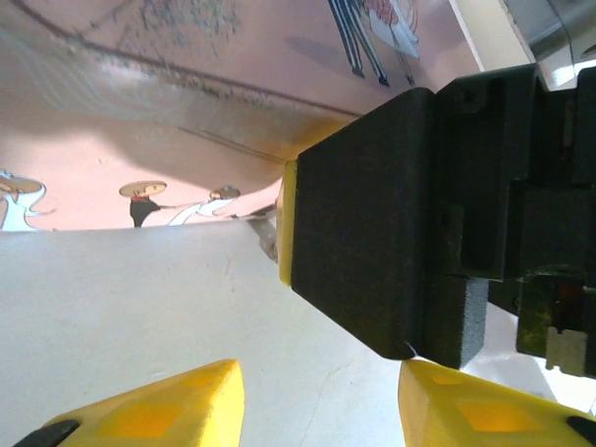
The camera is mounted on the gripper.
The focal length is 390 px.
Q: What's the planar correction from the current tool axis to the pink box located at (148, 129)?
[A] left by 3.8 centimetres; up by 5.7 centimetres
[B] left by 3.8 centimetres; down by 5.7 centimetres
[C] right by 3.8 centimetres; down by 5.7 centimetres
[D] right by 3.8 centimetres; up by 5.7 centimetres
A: [A] left by 3.8 centimetres; up by 5.7 centimetres
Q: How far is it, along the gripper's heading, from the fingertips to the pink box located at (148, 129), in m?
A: 0.015 metres.
